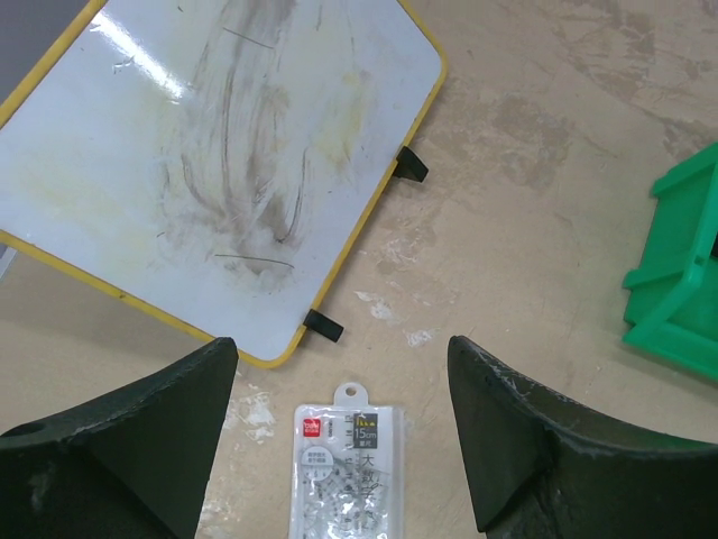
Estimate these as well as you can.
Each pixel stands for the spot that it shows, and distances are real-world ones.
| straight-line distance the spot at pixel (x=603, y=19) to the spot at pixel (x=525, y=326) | 32 cm |
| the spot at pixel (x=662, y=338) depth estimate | 31 cm |
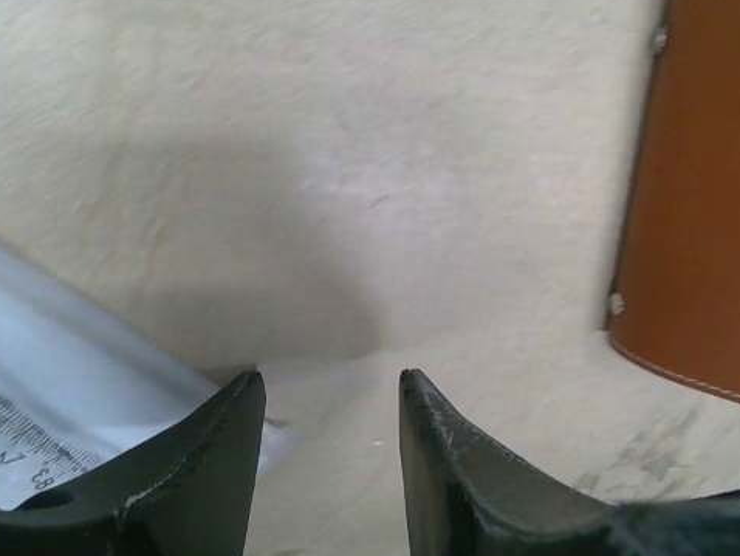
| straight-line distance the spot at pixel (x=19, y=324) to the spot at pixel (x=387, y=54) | 9 cm |
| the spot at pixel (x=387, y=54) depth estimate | 12 cm |
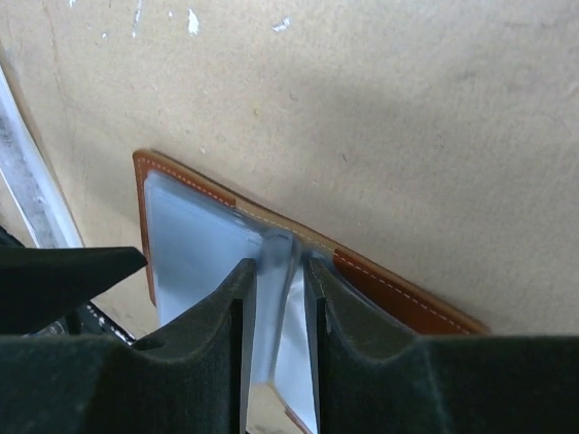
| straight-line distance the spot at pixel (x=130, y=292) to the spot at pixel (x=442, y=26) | 24 cm |
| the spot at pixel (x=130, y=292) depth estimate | 26 cm |
